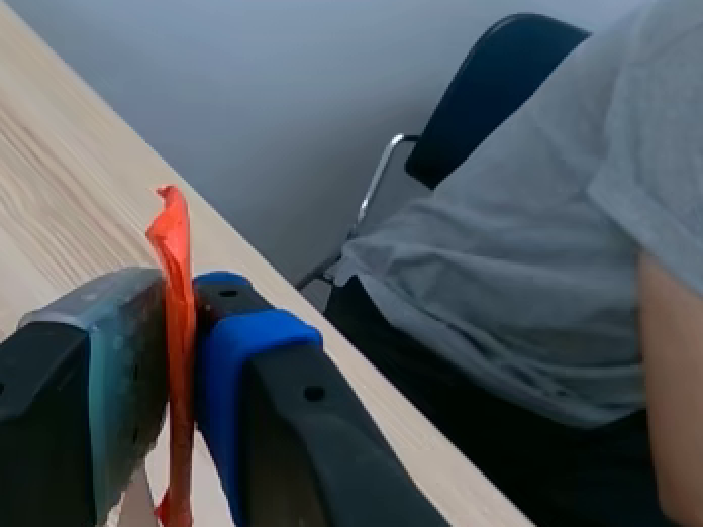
camera-nearest of the surface at (x=77, y=330) and the surface at (x=590, y=120): the surface at (x=77, y=330)
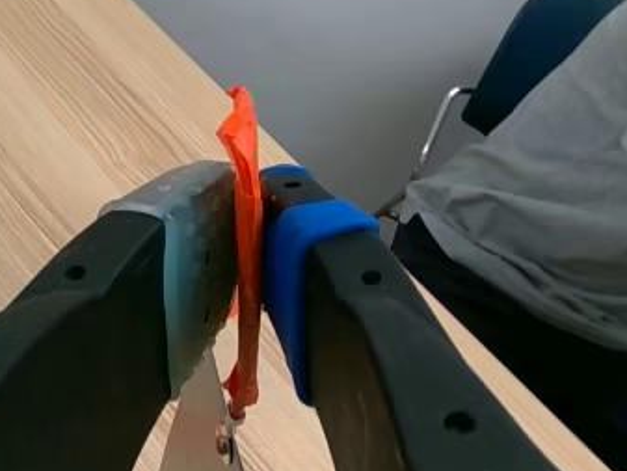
camera-nearest of the surface at (x=484, y=94) and the surface at (x=620, y=393): the surface at (x=620, y=393)
